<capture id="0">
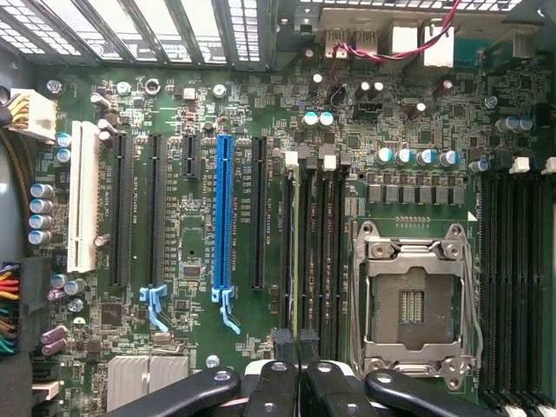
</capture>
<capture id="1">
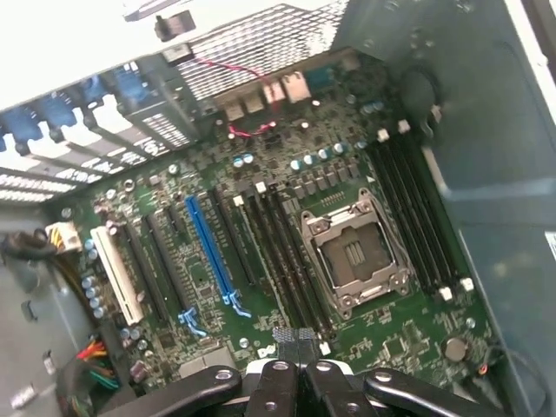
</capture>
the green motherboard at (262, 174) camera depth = 31cm.
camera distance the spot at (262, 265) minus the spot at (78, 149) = 9cm.
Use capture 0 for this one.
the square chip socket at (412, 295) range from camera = 21cm.
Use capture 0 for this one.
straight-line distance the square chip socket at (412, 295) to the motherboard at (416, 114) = 11cm.
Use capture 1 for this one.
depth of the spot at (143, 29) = 15cm.
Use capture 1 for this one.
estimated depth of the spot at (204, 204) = 31cm.
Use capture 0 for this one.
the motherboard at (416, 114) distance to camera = 21cm.
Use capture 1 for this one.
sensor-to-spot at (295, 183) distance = 31cm.
